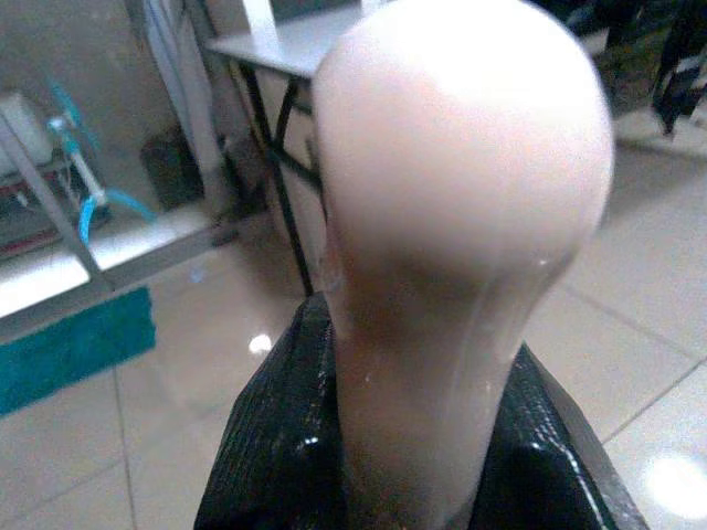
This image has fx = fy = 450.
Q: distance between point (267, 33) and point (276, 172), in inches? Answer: Looks like 11.5 in.
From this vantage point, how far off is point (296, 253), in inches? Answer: Approximately 44.6 in.
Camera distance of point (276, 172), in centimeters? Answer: That's 100.5 cm.
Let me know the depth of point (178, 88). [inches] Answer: 45.8 in from the camera.
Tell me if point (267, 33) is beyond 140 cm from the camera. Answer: No.
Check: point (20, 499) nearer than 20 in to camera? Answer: No.
